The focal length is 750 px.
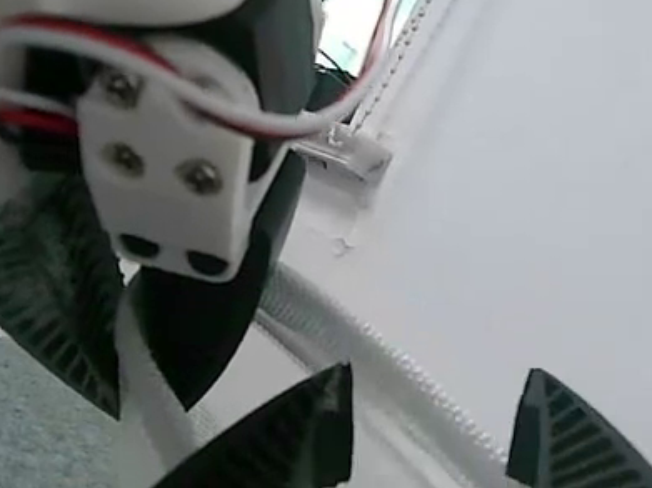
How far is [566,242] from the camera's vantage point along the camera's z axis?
46.1 centimetres

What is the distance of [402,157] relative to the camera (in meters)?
0.56

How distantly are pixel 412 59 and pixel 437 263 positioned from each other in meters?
0.17

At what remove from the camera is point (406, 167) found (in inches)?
21.69

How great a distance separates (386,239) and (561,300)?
142mm

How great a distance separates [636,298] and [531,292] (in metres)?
0.07

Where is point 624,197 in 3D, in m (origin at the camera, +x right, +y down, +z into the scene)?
(0.183, -0.029, 0.446)

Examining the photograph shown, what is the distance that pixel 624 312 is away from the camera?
0.43m

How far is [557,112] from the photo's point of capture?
0.49 meters

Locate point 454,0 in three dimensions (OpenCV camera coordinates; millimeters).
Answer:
(99, -189, 573)

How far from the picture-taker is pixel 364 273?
547 millimetres

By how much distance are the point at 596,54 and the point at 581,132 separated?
57 millimetres

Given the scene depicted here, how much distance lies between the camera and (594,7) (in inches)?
19.59

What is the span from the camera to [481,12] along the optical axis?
0.56 meters

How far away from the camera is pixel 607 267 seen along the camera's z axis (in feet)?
1.44

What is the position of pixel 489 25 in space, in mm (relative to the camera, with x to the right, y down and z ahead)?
(121, -162, 547)
